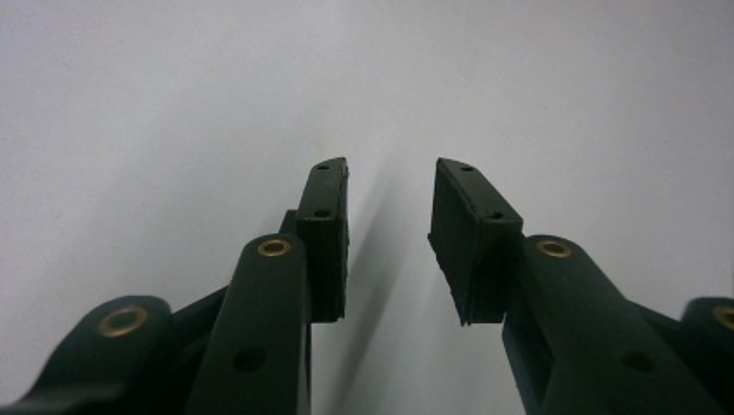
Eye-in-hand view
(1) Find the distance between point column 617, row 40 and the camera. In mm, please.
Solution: approx. 188 mm
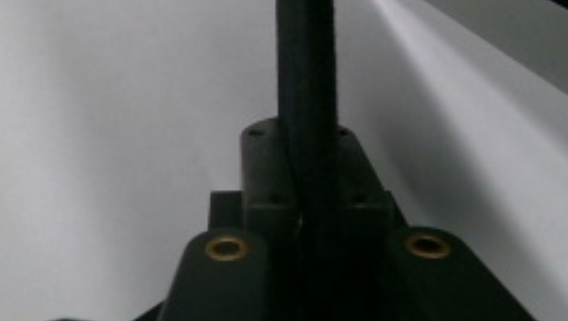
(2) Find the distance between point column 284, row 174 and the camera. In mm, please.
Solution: approx. 89 mm
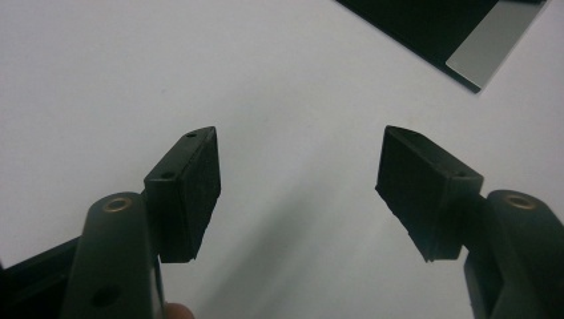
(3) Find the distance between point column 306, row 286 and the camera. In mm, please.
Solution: approx. 135 mm
